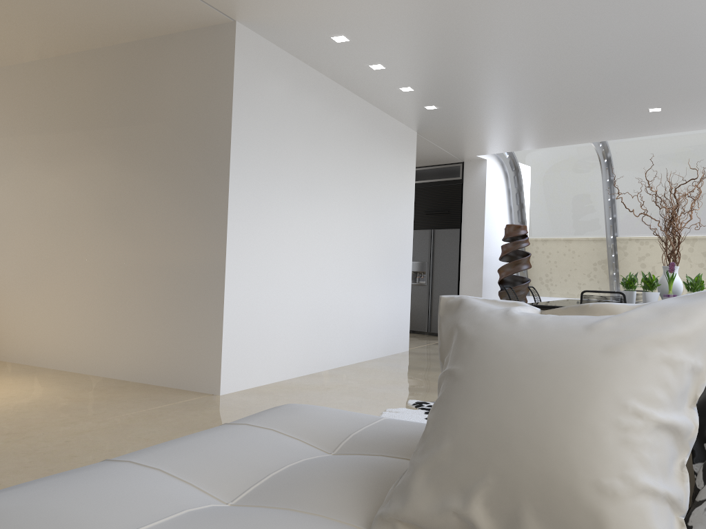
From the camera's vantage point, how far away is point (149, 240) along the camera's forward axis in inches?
200

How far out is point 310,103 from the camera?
574cm

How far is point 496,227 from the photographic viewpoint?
10.0 meters

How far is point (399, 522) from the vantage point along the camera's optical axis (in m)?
1.10

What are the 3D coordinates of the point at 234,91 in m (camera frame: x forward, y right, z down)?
(4.75, -0.92, -1.34)

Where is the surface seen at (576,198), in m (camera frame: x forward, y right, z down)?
(9.85, 3.60, -1.06)

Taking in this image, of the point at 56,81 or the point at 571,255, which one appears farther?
the point at 571,255

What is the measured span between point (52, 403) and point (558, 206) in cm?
824

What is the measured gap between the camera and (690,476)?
111 centimetres

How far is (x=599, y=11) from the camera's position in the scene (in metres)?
4.34

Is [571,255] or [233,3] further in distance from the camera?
[571,255]

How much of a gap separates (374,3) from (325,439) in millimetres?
3482

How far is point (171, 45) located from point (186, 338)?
2410 mm

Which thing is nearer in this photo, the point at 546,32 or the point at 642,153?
the point at 546,32

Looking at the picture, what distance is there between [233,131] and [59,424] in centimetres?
242

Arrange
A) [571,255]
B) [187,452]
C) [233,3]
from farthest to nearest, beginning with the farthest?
[571,255], [233,3], [187,452]

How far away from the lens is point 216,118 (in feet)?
15.7

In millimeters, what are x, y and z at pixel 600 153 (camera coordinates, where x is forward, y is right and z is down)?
(9079, 3670, -1643)

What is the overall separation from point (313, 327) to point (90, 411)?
2.34 m

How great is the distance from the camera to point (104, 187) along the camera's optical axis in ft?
17.6

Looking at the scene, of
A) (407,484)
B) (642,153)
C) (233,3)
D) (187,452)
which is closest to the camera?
(407,484)

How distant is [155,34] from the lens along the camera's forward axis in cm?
508

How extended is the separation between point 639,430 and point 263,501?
2.59 feet
